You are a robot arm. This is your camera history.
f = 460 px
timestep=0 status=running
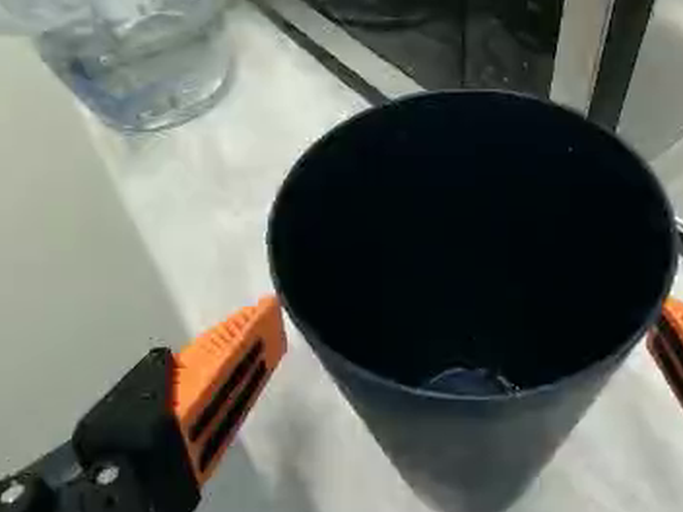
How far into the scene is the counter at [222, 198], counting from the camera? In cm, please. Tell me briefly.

36.3 cm from the camera.

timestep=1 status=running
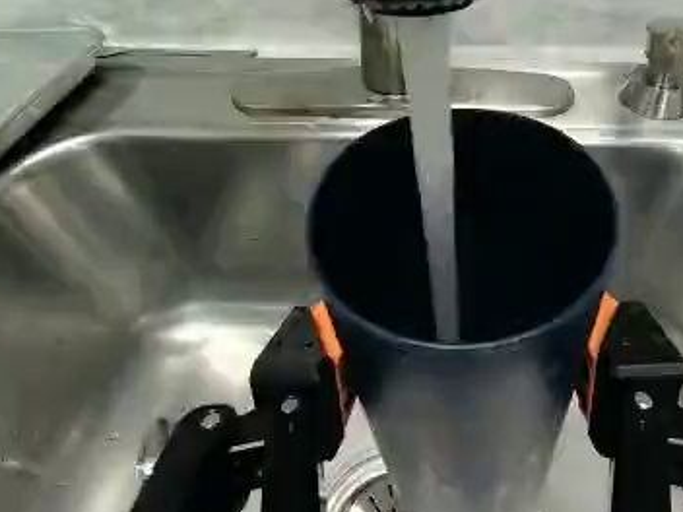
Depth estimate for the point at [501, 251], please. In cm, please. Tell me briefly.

That's 15.8 cm.

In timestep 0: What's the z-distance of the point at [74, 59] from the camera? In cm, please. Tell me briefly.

The depth is 35.3 cm.

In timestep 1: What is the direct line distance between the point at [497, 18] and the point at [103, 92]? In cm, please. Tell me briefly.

About 31.6 cm.

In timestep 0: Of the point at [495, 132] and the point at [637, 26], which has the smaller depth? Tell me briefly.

The point at [495, 132].

